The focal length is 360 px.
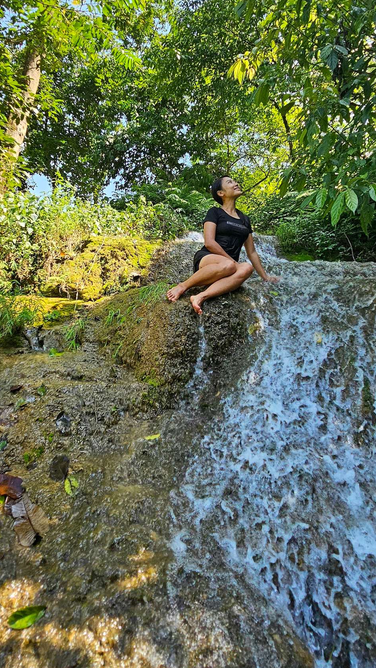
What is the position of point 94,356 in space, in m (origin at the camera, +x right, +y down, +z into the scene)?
(-1.08, 0.21, 4.16)

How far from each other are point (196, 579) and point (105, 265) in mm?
4782

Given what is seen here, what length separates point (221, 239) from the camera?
4130 mm

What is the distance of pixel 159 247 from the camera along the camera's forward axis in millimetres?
7046

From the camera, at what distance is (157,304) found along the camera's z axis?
4.20 meters

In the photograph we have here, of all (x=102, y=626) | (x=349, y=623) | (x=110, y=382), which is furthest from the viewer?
(x=110, y=382)

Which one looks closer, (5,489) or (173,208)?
(5,489)

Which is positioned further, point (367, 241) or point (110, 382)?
point (367, 241)

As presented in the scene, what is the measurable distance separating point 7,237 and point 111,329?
229 cm

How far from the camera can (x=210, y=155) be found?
1299 centimetres

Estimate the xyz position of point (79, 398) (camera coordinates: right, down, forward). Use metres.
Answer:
(-0.97, 0.54, 3.24)

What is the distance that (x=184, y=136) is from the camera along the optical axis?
41.6 feet

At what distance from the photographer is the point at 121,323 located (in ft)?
14.3

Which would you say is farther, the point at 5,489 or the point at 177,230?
the point at 177,230

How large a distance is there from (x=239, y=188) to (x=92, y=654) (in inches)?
170

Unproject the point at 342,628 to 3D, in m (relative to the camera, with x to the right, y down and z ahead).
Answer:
(0.86, 1.61, 2.24)

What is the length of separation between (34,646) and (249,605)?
1124mm

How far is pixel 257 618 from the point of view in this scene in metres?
2.16

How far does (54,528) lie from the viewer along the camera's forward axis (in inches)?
89.4

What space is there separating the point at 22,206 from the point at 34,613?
506 centimetres

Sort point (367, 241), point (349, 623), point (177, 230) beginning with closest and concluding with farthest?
point (349, 623)
point (367, 241)
point (177, 230)

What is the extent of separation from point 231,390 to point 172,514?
1.35m

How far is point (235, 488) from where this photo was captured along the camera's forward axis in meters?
2.87
